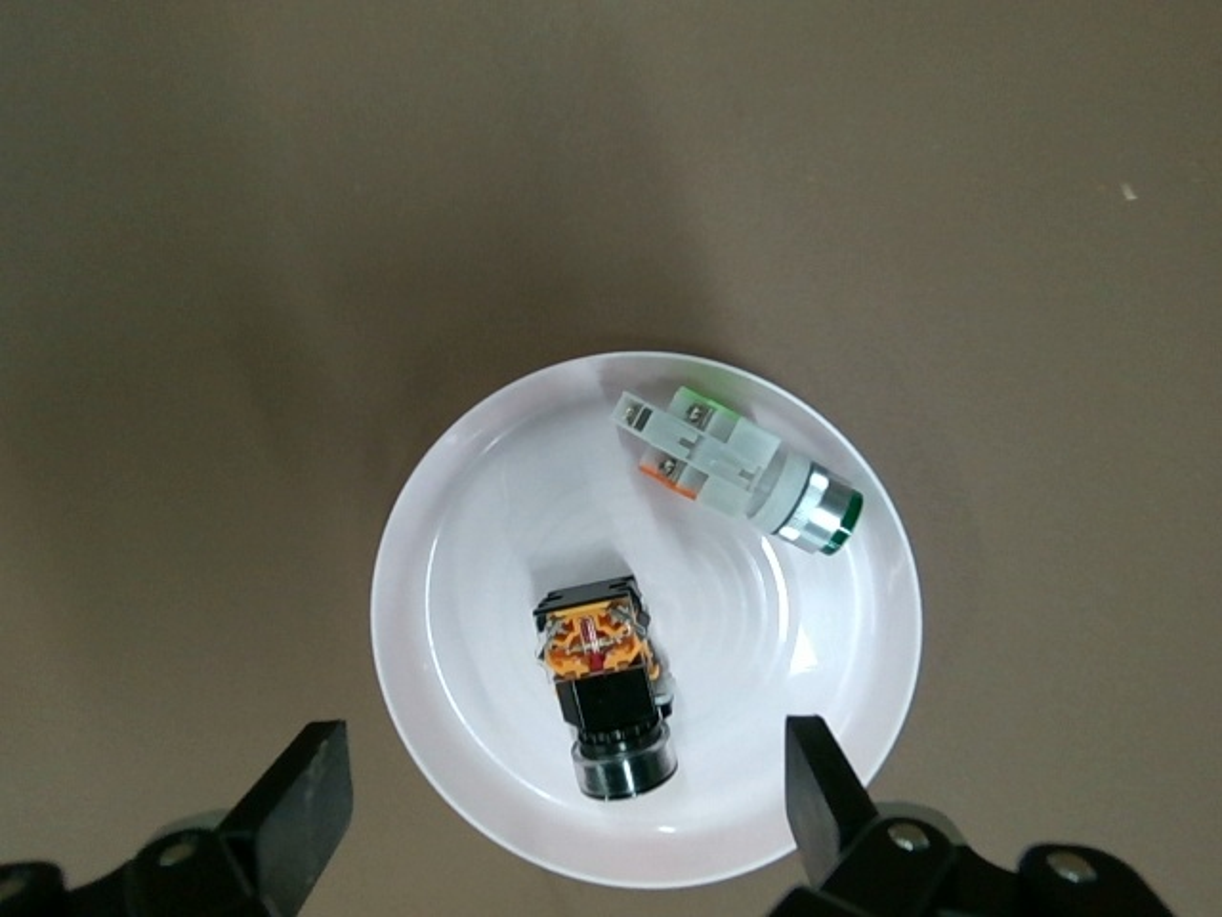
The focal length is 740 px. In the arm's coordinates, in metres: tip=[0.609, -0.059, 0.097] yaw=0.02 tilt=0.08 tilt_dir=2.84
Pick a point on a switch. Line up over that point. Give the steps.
Switch: at (606, 684)
Spot straight below the gripper: (597, 626)
Gap right in the image ≈ 0.003 m
Gap up in the image ≈ -0.019 m
Image right, in the arm's axes = (cos(yaw), sin(yaw)) = (cos(0.02), sin(0.02)) = (1.000, 0.020)
Image up, in the arm's axes = (-sin(yaw), cos(yaw)) = (-0.020, 1.000)
Move = gap right × image right + gap up × image up = 0.003 × (1.000, 0.020) + (-0.019) × (-0.020, 1.000) = (0.003, -0.019) m
Goal = tip + move = (0.609, -0.059) + (0.003, -0.019) = (0.612, -0.078) m
Length of the move = √(0.003² + (-0.019)²) = 0.019 m
Lined up before moving (within 0.02 m)? 0.019 < 0.02, so yes
